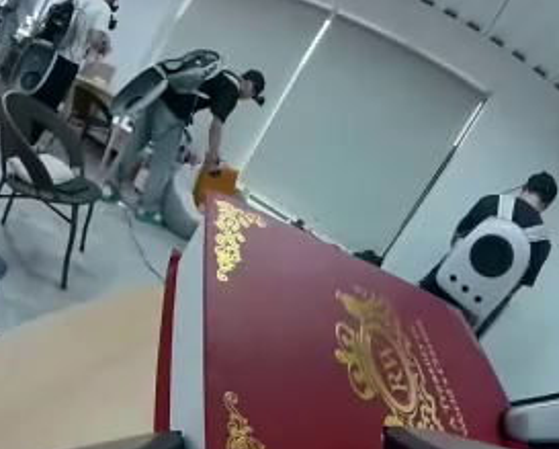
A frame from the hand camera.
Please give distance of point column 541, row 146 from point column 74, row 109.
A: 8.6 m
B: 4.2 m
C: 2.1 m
B

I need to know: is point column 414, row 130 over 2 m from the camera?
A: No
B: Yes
B

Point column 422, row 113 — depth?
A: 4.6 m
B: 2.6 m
B

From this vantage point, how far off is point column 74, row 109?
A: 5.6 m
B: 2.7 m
B

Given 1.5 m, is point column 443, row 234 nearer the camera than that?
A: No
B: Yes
A

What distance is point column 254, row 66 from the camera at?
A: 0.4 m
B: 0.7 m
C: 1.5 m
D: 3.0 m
D

